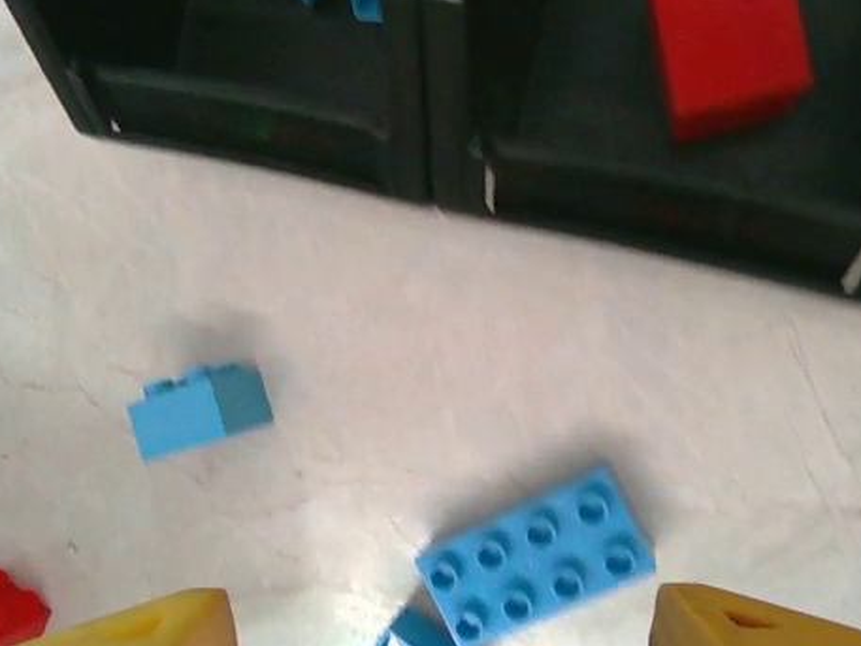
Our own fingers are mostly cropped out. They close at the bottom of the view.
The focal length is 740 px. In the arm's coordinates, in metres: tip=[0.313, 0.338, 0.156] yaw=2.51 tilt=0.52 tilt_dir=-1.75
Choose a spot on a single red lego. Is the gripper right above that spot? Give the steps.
Single red lego: at (728, 25)
Where the gripper would land: (548, 462)
Gap right in the picture: about 0.049 m
Gap up in the picture: about 0.113 m
Picture right, in the arm's axes = (cos(yaw), sin(yaw)) = (cos(2.51), sin(2.51)) = (-0.807, 0.590)
Picture up, in the arm's axes = (-sin(yaw), cos(yaw)) = (-0.590, -0.807)
Move = gap right * picture right + gap up * picture up = 0.049 * (-0.807, 0.590) + 0.113 * (-0.590, -0.807) = (-0.106, -0.062) m
Goal = tip + move = (0.313, 0.338) + (-0.106, -0.062) = (0.207, 0.276) m
Length of the move = sqrt((-0.106)^2 + (-0.062)^2) = 0.123 m
Lined up (within 0.02 m)? 0.123 >= 0.02, so no
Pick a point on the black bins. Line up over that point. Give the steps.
Black bins: at (268, 102)
Where the gripper would land: (548, 462)
Gap right in the picture: about -0.069 m
Gap up in the picture: about 0.103 m
Picture right, in the arm's axes = (cos(yaw), sin(yaw)) = (cos(2.51), sin(2.51)) = (-0.807, 0.590)
Picture up, in the arm's axes = (-sin(yaw), cos(yaw)) = (-0.590, -0.807)
Move = gap right * picture right + gap up * picture up = -0.069 * (-0.807, 0.590) + 0.103 * (-0.590, -0.807) = (-0.005, -0.124) m
Goal = tip + move = (0.313, 0.338) + (-0.005, -0.124) = (0.308, 0.214) m
Length of the move = sqrt((-0.005)^2 + (-0.124)^2) = 0.124 m
Already lined up (within 0.02 m)? 0.124 >= 0.02, so no
